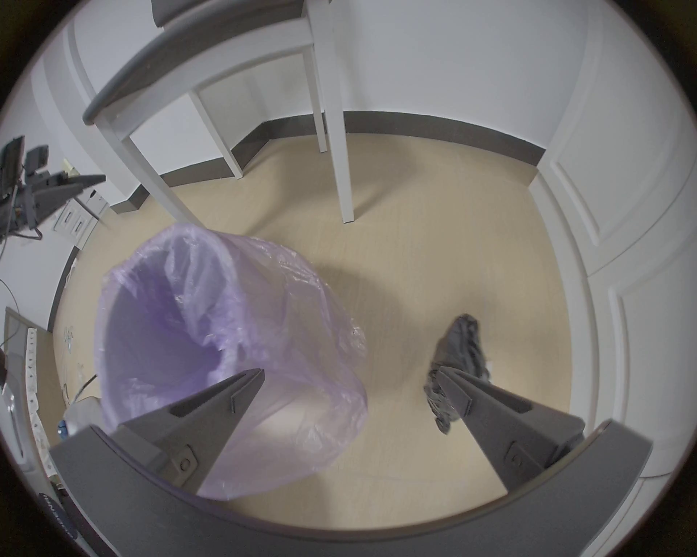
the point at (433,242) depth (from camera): 39.4 cm
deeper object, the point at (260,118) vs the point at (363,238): the point at (260,118)
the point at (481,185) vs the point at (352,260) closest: the point at (352,260)
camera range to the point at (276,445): 25.0 cm
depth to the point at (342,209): 39.9 cm
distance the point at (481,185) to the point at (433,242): 30.6 cm
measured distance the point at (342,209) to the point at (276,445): 48.4 cm
